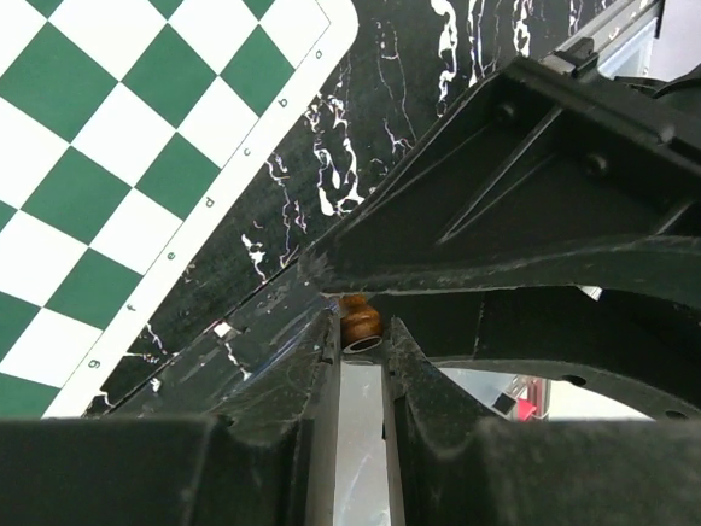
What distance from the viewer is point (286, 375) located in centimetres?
9.4

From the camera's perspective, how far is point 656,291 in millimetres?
119

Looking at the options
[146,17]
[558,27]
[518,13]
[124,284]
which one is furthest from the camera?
[558,27]

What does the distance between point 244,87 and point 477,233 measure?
203 mm

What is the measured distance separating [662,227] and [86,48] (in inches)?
9.25

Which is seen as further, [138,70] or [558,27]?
[558,27]

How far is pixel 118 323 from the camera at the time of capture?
29.6 centimetres

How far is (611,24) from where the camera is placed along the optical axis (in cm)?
58.2

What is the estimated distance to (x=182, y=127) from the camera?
0.276m

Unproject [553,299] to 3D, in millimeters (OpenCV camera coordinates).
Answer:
(68, 12, 171)

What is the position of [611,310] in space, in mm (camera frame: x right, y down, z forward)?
(86, 16, 168)

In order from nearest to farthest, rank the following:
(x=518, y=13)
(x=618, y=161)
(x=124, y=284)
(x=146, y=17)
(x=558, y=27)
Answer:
(x=618, y=161)
(x=146, y=17)
(x=124, y=284)
(x=518, y=13)
(x=558, y=27)

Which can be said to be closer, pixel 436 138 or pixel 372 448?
pixel 436 138

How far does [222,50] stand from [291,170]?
0.089 metres

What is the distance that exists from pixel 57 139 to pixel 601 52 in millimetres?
585

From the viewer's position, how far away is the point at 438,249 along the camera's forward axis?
0.133m

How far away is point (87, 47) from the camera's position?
0.754 ft

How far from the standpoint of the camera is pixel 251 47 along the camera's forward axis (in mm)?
284

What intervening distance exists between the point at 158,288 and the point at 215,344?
67mm

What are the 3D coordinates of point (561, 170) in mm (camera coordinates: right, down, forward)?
(58, -25, 139)

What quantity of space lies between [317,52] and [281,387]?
0.894ft

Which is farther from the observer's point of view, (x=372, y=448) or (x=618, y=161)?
(x=372, y=448)

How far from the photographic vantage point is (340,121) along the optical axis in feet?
1.160
